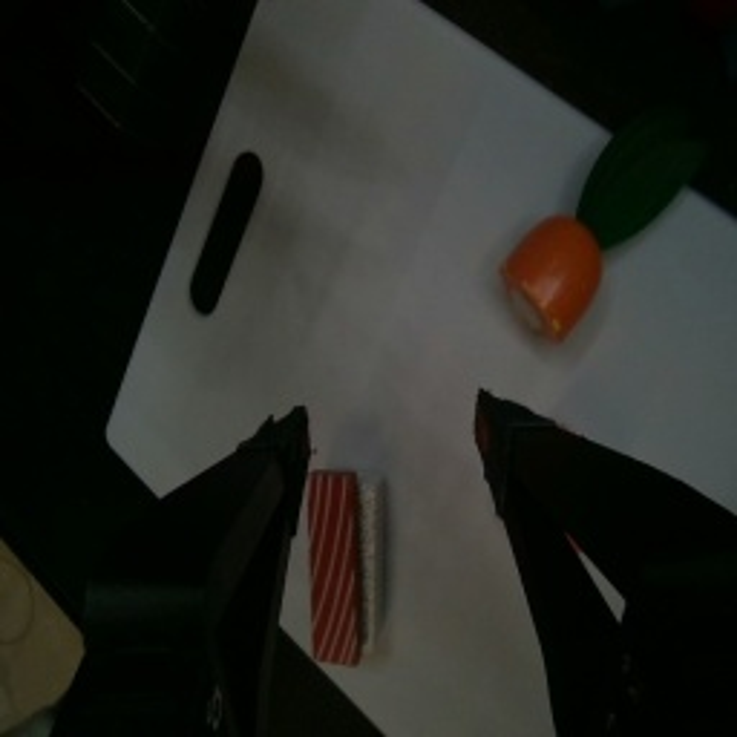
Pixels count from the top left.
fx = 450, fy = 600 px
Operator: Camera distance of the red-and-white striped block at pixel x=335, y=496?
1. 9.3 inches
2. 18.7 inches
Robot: 1.
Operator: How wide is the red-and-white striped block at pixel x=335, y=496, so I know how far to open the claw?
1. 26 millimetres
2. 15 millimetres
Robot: 1.
